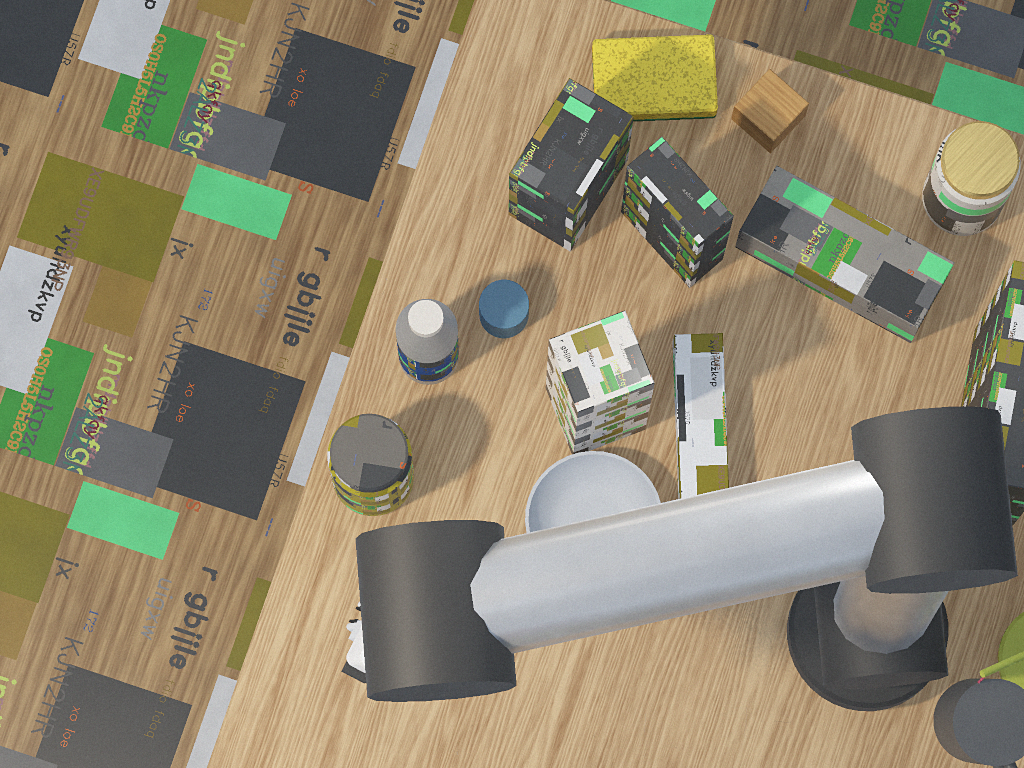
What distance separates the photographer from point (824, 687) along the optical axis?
3.59 m

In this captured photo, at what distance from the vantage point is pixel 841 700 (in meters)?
3.59

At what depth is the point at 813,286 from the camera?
3680 mm

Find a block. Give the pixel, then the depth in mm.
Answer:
(770, 110), 3675 mm

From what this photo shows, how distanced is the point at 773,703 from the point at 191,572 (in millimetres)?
974

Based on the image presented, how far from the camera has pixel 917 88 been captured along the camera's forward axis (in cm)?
451.1

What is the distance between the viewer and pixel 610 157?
357.2cm

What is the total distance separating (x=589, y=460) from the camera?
143.26 inches

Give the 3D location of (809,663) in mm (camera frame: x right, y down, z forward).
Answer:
(259, 244, 3595)

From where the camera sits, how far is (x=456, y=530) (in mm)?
2916

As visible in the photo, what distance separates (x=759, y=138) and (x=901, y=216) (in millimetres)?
146

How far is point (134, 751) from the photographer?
4.37 metres

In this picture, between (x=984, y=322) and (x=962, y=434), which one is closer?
(x=962, y=434)

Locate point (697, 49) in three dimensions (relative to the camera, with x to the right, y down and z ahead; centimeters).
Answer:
(16.7, -30.1, 370.5)

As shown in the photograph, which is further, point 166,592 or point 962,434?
point 166,592

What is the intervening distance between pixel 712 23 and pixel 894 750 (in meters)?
1.16

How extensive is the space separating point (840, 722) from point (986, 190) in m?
0.48
